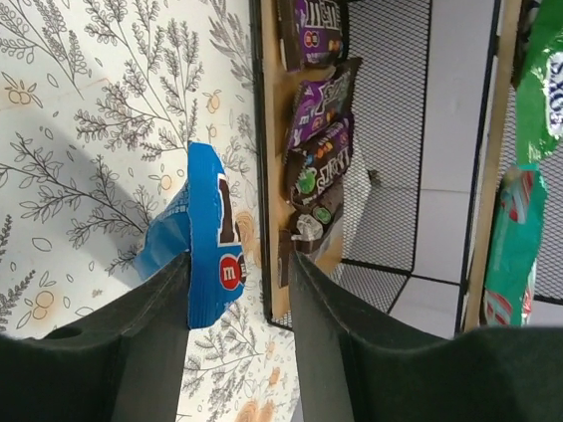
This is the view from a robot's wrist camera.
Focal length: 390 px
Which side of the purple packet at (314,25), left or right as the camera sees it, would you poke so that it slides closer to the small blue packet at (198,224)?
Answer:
Right
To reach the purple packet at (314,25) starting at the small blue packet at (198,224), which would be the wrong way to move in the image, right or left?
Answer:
Left
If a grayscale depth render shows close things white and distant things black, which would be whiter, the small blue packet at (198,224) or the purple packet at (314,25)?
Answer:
The small blue packet
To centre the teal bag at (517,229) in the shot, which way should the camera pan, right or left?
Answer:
Right
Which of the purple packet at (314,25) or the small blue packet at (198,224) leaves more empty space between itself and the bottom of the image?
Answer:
The purple packet
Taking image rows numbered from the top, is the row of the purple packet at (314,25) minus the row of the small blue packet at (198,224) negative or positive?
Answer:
Negative
